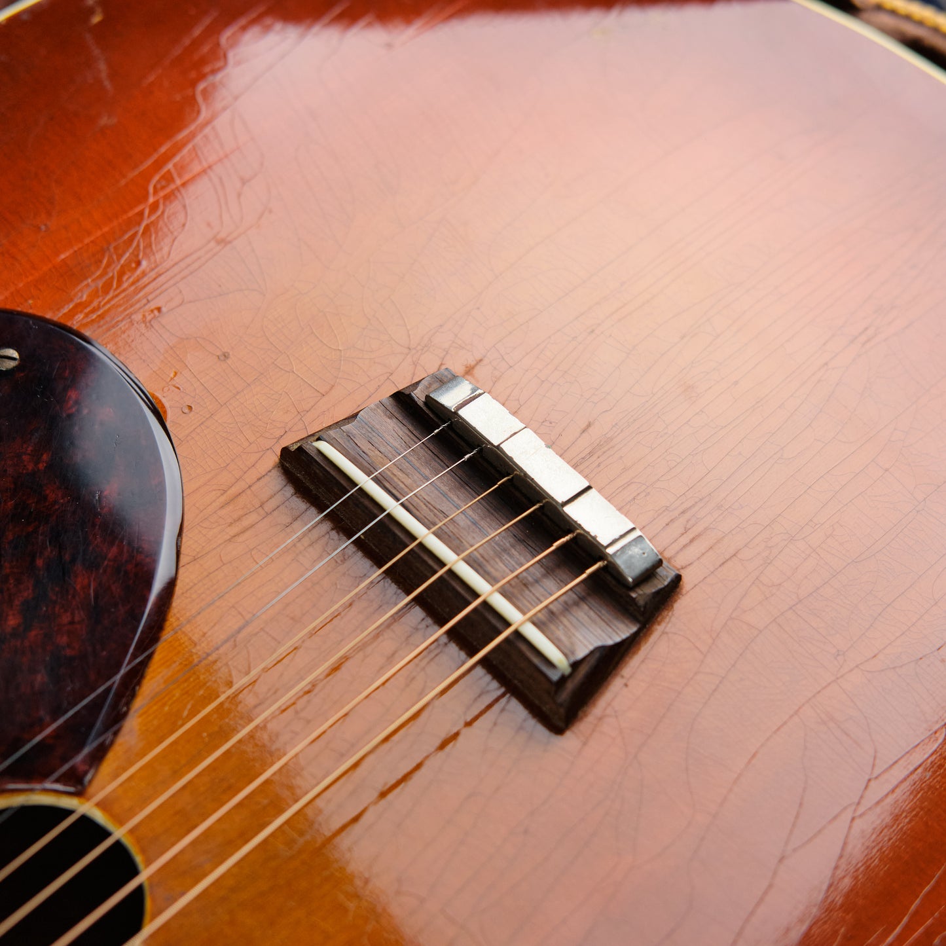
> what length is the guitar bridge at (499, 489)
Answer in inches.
3.8 inches
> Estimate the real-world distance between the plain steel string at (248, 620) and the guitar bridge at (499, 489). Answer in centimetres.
7.5 centimetres
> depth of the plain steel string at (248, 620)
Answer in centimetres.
31.1 centimetres
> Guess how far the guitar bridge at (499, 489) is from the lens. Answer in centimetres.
32.9 centimetres
